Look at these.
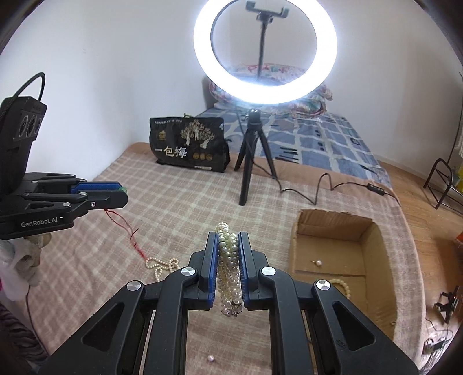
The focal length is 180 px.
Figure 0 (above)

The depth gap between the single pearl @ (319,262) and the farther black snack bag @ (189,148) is 20.6 centimetres.
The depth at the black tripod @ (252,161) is 36.7 centimetres.
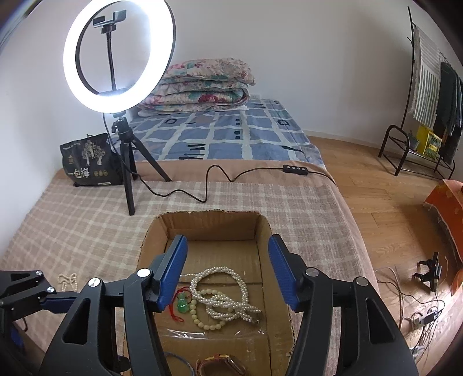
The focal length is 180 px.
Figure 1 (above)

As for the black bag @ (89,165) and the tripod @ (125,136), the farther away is the black bag.
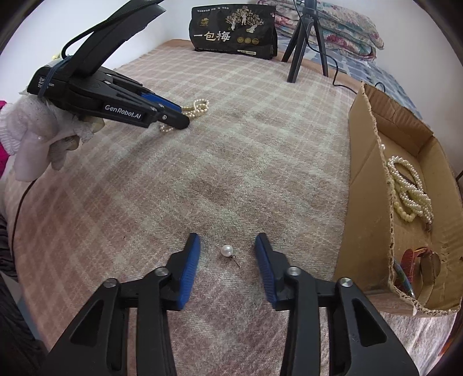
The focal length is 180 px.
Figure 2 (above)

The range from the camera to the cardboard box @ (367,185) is 9.6 centimetres.
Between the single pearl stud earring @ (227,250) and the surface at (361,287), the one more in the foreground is the surface at (361,287).
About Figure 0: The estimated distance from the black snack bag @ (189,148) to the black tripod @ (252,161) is 19.0 centimetres.
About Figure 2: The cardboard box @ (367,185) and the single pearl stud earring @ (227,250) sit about 10.9 centimetres from each other.
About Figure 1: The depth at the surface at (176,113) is 95.7 centimetres.
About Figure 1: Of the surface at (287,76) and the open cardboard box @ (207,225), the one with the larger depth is the surface at (287,76).
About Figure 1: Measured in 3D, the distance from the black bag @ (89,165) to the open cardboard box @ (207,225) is 39.2 centimetres.
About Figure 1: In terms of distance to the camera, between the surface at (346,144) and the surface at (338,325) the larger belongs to the surface at (346,144).
